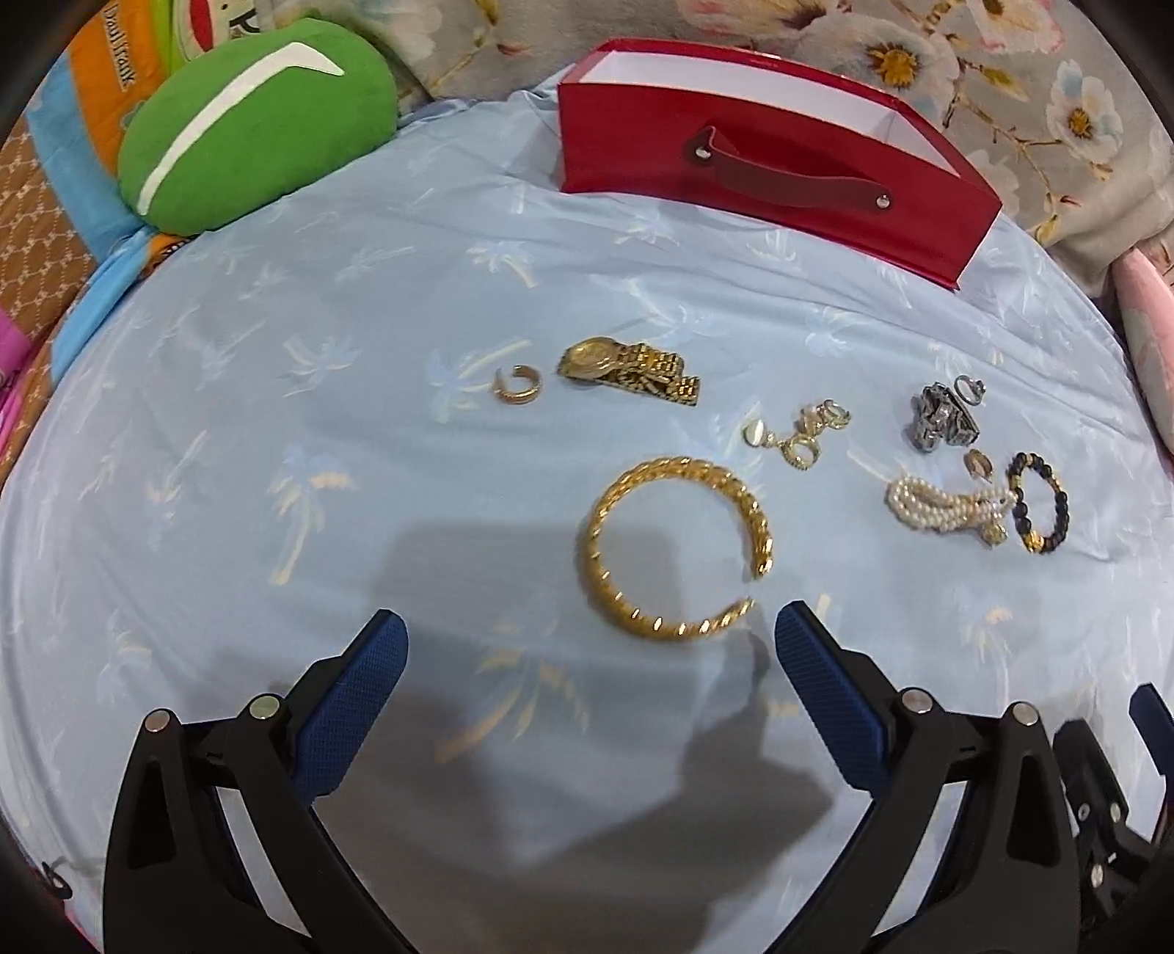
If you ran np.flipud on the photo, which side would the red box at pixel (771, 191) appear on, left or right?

right

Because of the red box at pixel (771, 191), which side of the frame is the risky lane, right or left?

right

